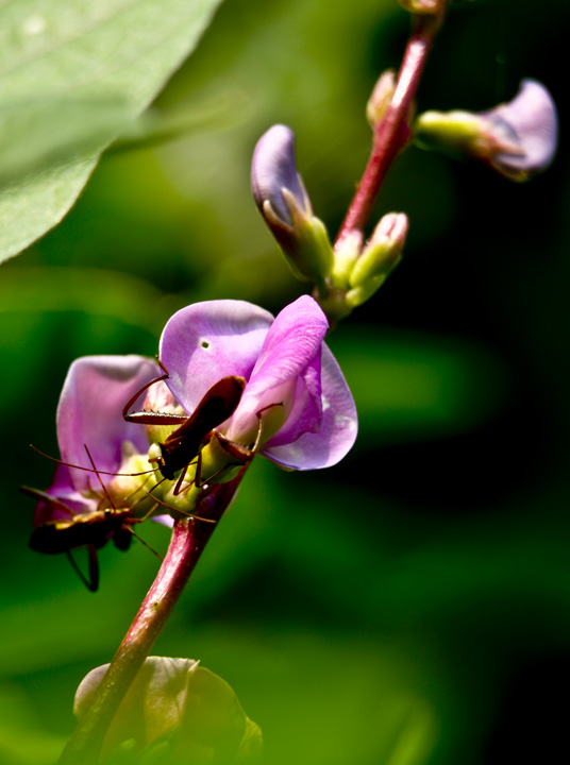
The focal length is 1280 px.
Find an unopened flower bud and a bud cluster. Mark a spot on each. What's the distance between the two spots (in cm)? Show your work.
Unopened flower bud: at (289, 205), depth ≈ 12.7 cm
Bud cluster: at (309, 232), depth ≈ 12.5 cm
Offset across the image ≈ 0.3 cm
Depth offset = 12.7 − 12.5 = 0.2 cm
Straight-line distance = √(offset across the image² + depth offset²) = √(0.3² + 0.2²) = 0.4 cm
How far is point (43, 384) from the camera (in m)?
0.187
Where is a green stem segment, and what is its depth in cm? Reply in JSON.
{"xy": [147, 627], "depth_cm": 10.4}
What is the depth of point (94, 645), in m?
0.162
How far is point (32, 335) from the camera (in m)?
0.185
